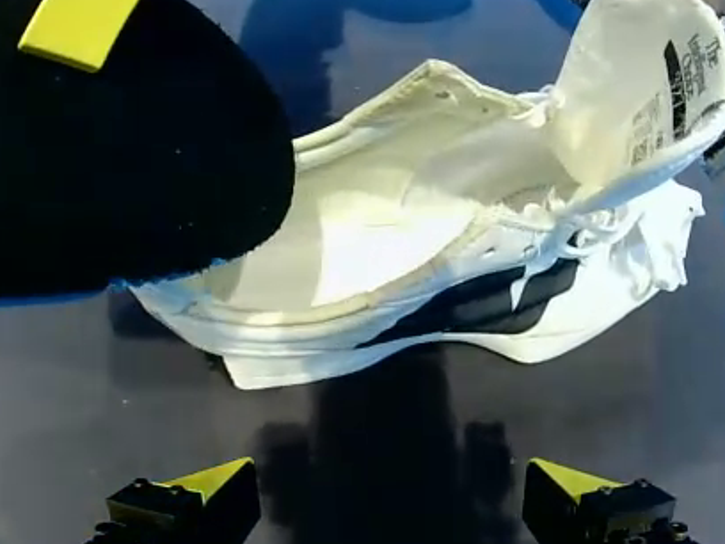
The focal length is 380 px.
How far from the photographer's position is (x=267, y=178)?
0.095m

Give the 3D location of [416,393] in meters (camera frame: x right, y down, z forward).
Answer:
(0.028, 0.062, 0.185)

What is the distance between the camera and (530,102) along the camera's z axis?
0.383ft

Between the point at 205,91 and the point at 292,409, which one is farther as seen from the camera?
the point at 292,409

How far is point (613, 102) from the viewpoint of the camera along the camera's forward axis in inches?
3.73

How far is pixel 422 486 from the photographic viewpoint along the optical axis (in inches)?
6.58

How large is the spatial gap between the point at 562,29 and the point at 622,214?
33.3cm

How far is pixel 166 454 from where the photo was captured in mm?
177

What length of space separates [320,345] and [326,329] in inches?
0.61

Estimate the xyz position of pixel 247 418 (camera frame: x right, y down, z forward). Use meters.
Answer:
(-0.063, 0.076, 0.184)

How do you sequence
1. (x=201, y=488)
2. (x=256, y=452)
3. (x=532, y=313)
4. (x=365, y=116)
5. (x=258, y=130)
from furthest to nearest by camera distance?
1. (x=256, y=452)
2. (x=532, y=313)
3. (x=365, y=116)
4. (x=258, y=130)
5. (x=201, y=488)

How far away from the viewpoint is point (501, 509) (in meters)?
0.159

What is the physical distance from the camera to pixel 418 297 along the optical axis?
0.113 meters

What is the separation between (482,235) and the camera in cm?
9.4

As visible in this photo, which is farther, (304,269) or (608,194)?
(304,269)

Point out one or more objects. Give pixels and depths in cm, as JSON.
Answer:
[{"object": "tongue", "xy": [654, 66], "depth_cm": 7.2}]

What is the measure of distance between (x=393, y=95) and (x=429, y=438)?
158 millimetres

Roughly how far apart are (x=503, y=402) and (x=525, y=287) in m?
0.077
